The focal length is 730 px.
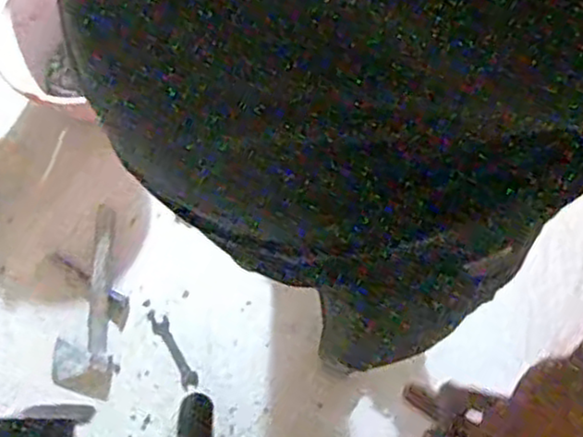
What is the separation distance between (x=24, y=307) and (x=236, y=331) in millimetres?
404

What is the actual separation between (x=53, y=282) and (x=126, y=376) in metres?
0.230

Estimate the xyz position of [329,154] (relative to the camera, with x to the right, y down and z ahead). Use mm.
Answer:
(23, -38, 440)

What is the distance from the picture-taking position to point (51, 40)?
1.425m

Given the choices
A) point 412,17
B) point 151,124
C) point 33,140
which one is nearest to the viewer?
point 412,17

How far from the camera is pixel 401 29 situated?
0.404 m

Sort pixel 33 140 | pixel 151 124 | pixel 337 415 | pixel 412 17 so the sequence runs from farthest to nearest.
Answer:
pixel 33 140 → pixel 337 415 → pixel 151 124 → pixel 412 17

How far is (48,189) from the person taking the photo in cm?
144.6

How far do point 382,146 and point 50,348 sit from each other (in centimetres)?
109.5

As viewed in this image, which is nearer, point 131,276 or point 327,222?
point 327,222

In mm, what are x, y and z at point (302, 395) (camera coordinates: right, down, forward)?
(20, 324, 1343)

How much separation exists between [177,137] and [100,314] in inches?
40.00

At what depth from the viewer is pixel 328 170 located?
442 millimetres

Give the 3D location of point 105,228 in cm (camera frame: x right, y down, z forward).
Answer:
(-36.1, 2.0, 141.8)

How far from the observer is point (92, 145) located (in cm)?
148.3

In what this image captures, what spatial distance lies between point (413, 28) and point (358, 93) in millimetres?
49

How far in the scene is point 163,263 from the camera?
1.416 metres

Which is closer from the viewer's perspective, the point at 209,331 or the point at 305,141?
the point at 305,141

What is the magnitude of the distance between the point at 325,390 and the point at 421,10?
1.039 metres

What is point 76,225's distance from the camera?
142.1 centimetres

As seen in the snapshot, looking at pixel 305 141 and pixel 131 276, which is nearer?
pixel 305 141

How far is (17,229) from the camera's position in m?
1.417

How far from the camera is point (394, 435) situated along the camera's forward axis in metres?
1.257
